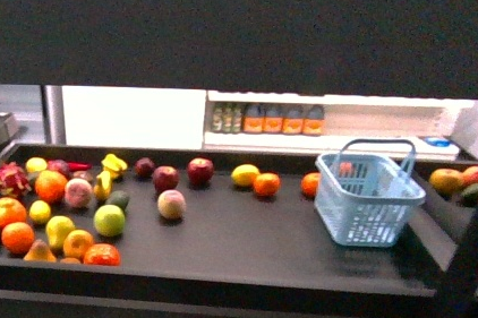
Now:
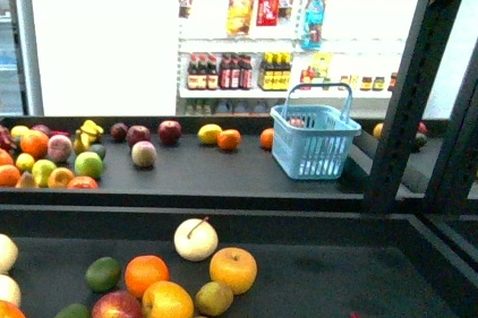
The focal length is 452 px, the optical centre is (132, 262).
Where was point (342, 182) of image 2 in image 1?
[397, 251]
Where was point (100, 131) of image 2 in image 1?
[123, 167]
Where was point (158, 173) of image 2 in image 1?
[186, 230]
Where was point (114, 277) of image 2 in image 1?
out of view
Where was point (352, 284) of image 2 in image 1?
out of view
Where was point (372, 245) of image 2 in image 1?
out of view
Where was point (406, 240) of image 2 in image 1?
out of view
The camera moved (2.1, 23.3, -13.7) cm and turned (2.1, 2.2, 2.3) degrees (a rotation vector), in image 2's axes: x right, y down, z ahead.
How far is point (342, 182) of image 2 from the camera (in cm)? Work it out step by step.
Same point in image 1: (397, 251)
Lens distortion: small
Without the rotation = (397, 251) rotated by (-2.1, -2.2, -2.3) degrees = (374, 258)
Parallax in y = 258 − 182 = 76 px
Pixels from centre = 258 − 262 = -4 px
Depth = (focal length × move down − pixels from centre × move ahead) ÷ parallax = (452 × 23.3 − (-4) × (-13.7)) ÷ 76 = (10531.6 − 54.8) ÷ 76 = 10476.8 ÷ 76 = 137.9 cm
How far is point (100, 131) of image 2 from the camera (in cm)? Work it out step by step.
Same point in image 1: (123, 167)
Lens distortion: small
Without the rotation = (123, 167) rotated by (-2.1, -2.2, -2.3) degrees = (102, 185)
Parallax in y = 185 − 131 = 54 px
Pixels from centre = 185 − 262 = -77 px
Depth = (focal length × move down − pixels from centre × move ahead) ÷ parallax = (452 × 23.3 − (-77) × (-13.7)) ÷ 54 = (10531.6 − 1054.9) ÷ 54 = 9476.7 ÷ 54 = 175.5 cm
